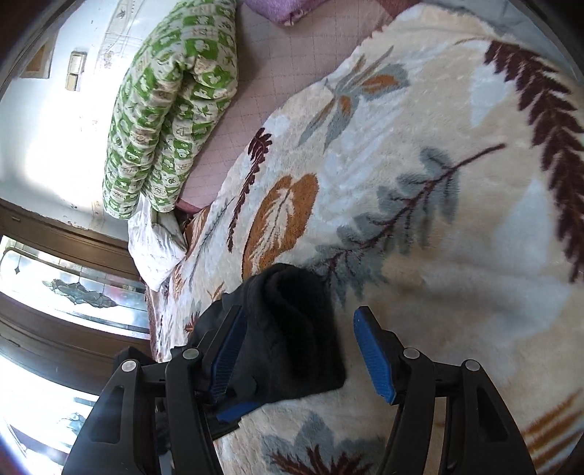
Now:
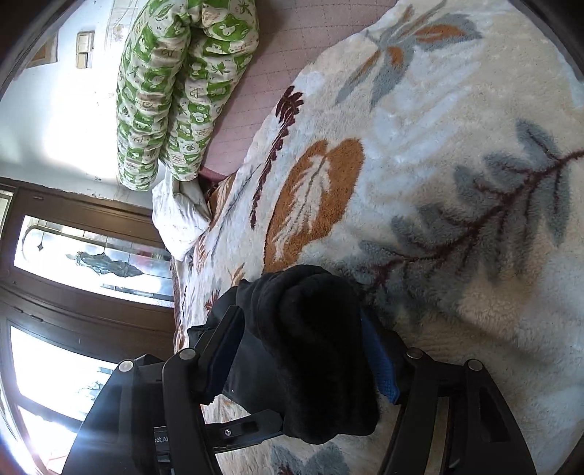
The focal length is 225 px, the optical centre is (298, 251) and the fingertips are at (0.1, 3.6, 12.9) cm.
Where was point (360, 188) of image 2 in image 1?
[315, 210]
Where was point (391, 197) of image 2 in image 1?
[336, 214]
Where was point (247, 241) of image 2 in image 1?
[225, 263]
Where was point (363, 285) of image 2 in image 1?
[322, 277]
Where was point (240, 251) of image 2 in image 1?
[219, 272]
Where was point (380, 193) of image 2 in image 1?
[329, 212]
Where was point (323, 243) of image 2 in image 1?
[290, 253]
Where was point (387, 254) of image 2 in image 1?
[334, 250]
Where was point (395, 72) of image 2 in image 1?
[343, 119]
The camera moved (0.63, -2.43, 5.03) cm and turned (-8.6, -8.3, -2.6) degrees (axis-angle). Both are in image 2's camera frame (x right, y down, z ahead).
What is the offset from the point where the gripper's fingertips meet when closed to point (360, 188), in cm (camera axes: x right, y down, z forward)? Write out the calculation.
Match in image 1: (315, 210)
Lens distortion: too large to triangulate
Depth by eye ≈ 13.9 cm
Right of the camera ≈ 4.1 cm
Down from the camera ≈ -4.1 cm
Offset = (right, down, depth) - fingertips = (4.1, -4.1, 13.9) - (0.1, 3.6, 12.9) = (4.0, -7.7, 1.0) cm
Would the fingertips close on that exact spot? no
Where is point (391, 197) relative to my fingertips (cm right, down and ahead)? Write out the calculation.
Match in image 1: (336, 214)
Lens distortion: too large to triangulate
Depth by eye ≈ 11.5 cm
Right of the camera ≈ 5.2 cm
Down from the camera ≈ -3.0 cm
Offset = (right, down, depth) - fingertips = (5.2, -3.0, 11.5) - (0.1, 3.6, 12.9) = (5.1, -6.6, -1.4) cm
Would the fingertips close on that exact spot? no
